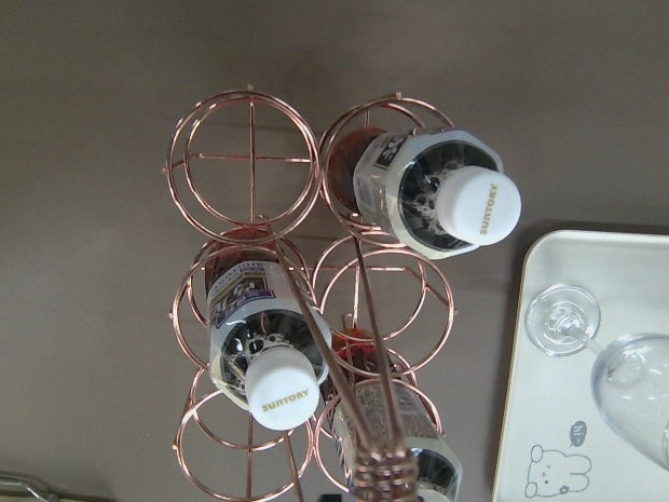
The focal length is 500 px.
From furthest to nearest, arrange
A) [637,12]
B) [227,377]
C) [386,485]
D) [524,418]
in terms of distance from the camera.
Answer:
[524,418] → [637,12] → [227,377] → [386,485]

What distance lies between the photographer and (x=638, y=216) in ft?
1.478

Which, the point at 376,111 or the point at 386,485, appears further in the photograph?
the point at 376,111

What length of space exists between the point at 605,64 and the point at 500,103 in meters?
0.094

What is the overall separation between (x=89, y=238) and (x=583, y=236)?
1.455 feet

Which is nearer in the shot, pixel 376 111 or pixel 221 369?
pixel 221 369

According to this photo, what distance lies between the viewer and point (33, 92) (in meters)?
0.427

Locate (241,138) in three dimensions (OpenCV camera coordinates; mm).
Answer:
(-81, -97, 436)

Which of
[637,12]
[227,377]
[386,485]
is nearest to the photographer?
[386,485]

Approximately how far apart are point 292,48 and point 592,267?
330mm

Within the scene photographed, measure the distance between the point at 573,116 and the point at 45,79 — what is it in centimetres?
45.2

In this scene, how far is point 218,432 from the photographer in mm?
489

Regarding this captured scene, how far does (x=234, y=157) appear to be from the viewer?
436 mm

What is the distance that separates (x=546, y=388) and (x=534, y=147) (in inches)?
8.98

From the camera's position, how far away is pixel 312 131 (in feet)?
1.422

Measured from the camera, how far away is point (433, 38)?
1.383 feet

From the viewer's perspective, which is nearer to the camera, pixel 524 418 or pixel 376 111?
pixel 376 111

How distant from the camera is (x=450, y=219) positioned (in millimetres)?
213

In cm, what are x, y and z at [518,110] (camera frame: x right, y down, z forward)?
(15.9, -12.1, 43.3)

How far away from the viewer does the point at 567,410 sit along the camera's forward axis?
1.594 feet

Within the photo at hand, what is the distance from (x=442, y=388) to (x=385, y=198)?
288 mm

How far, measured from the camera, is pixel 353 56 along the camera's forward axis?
424mm

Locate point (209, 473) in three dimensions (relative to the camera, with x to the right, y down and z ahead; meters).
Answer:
(-0.124, 0.221, 0.498)
